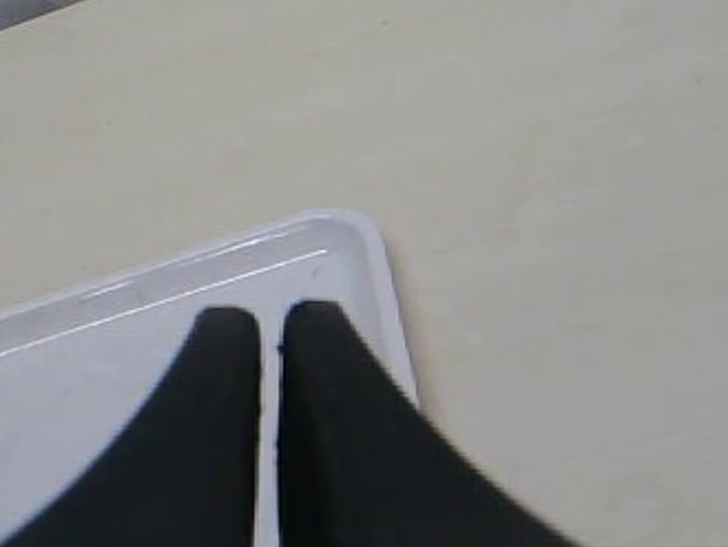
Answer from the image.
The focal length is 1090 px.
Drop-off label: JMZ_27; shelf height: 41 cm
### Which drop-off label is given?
The drop-off label is JMZ_27.

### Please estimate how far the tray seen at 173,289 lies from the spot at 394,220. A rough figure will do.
9 cm.

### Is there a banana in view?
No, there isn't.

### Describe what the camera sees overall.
A shallow white tray with a rounded corner and a raised rim lies on a pale, wood-like surface. Two dark gripper fingers reach up from the bottom of the view, in front of the tray. The rest of the surface looks mostly bare.

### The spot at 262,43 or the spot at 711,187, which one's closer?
The spot at 711,187.

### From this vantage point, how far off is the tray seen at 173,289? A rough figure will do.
44 cm.

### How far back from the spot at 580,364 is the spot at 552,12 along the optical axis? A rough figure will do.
15 cm.

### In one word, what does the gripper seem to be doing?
Reaching

